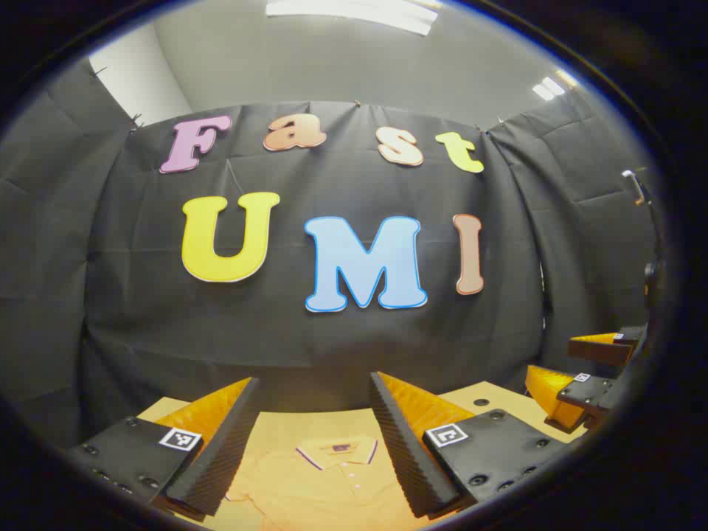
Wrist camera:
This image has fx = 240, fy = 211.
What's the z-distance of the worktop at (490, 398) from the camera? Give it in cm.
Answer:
59.0
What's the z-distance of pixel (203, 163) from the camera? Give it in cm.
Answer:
63.8
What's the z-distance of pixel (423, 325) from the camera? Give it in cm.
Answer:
69.9
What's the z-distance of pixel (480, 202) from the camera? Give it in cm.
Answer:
76.0
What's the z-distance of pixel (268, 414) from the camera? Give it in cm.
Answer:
55.2
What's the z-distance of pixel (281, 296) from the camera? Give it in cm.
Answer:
64.0
